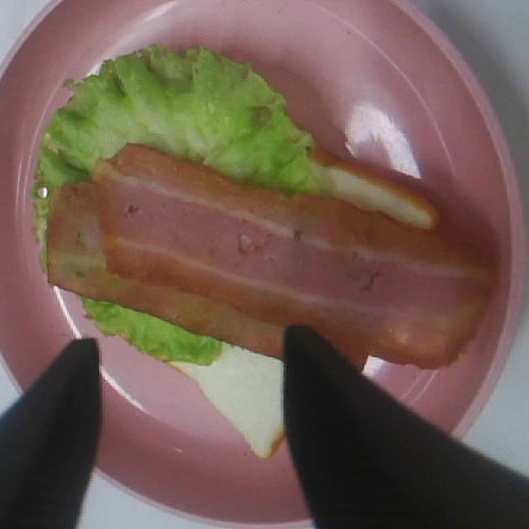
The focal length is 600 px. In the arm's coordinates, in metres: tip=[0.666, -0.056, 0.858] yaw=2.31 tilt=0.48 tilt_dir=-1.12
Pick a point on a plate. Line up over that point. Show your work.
Plate: pixel (369, 75)
Spot straight below the gripper: (289, 265)
Error right in the picture ~ 0.016 m
Error up in the picture ~ 0.060 m
Picture right, in the arm's axes = (cos(yaw), sin(yaw)) = (cos(2.31), sin(2.31)) = (-0.674, 0.739)
Picture up, in the arm's axes = (-sin(yaw), cos(yaw)) = (-0.739, -0.674)
Move = error right * picture right + error up * picture up = 0.016 * (-0.674, 0.739) + 0.060 * (-0.739, -0.674) = (-0.055, -0.029) m
Goal = tip + move = (0.666, -0.056) + (-0.055, -0.029) = (0.611, -0.085) m
Length of the move = sqrt((-0.055)**2 + (-0.029)**2) = 0.062 m
Lined up before moving (within 0.02 m)? 0.062 >= 0.02, so no
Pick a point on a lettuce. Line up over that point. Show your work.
Lettuce: pixel (197, 104)
Spot straight below the gripper: (289, 265)
Error right in the picture ~ -0.038 m
Error up in the picture ~ 0.050 m
Picture right, in the arm's axes = (cos(yaw), sin(yaw)) = (cos(2.31), sin(2.31)) = (-0.674, 0.739)
Picture up, in the arm's axes = (-sin(yaw), cos(yaw)) = (-0.739, -0.674)
Move = error right * picture right + error up * picture up = -0.038 * (-0.674, 0.739) + 0.050 * (-0.739, -0.674) = (-0.011, -0.062) m
Goal = tip + move = (0.666, -0.056) + (-0.011, -0.062) = (0.655, -0.118) m
Length of the move = sqrt((-0.011)**2 + (-0.062)**2) = 0.063 m
Lined up before moving (within 0.02 m)? 0.063 >= 0.02, so no
